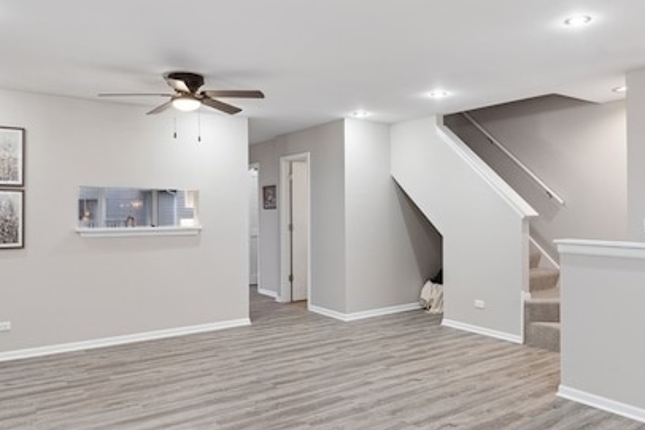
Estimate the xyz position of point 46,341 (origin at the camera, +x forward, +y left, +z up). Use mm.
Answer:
(5242, 2664, -1233)

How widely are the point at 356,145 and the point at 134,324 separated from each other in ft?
10.8

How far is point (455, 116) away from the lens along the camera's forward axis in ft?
23.8

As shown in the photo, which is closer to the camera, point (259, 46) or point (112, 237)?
point (259, 46)

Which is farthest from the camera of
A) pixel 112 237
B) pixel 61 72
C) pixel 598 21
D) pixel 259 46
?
pixel 112 237

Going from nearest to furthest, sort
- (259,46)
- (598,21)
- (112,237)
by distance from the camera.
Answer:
(598,21), (259,46), (112,237)

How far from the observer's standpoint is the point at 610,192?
568 centimetres

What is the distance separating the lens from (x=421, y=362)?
4.66m

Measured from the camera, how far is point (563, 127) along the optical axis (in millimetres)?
6142

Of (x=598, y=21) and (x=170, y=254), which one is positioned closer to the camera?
(x=598, y=21)

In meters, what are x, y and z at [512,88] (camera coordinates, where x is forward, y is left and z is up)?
(4.95, -1.86, 1.25)

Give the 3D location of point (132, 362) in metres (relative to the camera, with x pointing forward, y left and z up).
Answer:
(4.89, 1.73, -1.35)

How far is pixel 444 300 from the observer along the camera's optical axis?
246 inches

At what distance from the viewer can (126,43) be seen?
364 cm

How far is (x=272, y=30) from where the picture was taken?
3376 millimetres

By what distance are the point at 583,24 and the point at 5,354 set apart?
18.2 feet

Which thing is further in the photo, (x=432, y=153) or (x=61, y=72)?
(x=432, y=153)

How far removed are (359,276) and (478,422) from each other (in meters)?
3.34

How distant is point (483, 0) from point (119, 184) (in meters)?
4.19

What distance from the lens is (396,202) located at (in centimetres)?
689

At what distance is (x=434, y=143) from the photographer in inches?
247

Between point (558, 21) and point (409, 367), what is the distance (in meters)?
2.98

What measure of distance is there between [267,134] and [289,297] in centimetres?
249
